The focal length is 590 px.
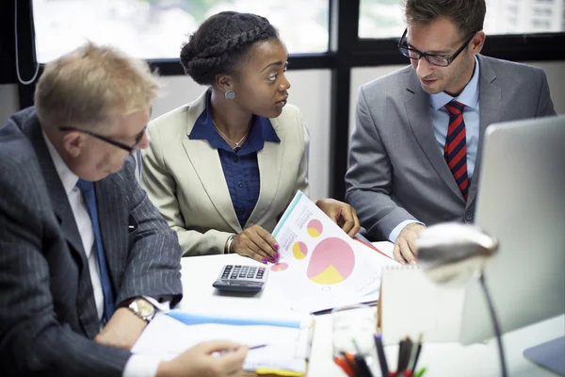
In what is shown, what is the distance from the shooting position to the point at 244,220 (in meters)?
2.01

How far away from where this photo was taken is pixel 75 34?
3.01m

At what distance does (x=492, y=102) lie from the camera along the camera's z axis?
2.03 m

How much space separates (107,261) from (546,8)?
3208 mm

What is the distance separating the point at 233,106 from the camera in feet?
6.59

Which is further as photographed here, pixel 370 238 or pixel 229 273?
pixel 370 238

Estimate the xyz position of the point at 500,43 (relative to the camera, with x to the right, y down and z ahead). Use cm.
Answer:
(126, -84, 341)

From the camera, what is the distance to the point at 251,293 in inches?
55.8

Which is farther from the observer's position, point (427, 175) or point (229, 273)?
point (427, 175)

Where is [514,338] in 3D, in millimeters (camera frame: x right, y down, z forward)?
(466, 302, 1181)

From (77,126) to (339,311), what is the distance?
0.67 m

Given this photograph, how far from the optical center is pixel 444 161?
77.8 inches

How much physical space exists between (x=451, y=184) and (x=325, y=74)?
1.50m

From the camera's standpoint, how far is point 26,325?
3.45 ft

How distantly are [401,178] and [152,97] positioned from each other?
1.10 meters

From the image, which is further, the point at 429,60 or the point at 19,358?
the point at 429,60

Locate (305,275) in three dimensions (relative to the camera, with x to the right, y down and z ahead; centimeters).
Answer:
(6, 22, 148)

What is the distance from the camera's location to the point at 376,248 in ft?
5.52

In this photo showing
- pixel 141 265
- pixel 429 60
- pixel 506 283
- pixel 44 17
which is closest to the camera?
pixel 506 283

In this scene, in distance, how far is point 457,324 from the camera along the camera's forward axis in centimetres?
118

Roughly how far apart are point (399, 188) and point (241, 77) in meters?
0.69

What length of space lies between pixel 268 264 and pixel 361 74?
6.47 ft

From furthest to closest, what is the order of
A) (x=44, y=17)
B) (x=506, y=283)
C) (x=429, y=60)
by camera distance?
(x=44, y=17) > (x=429, y=60) > (x=506, y=283)
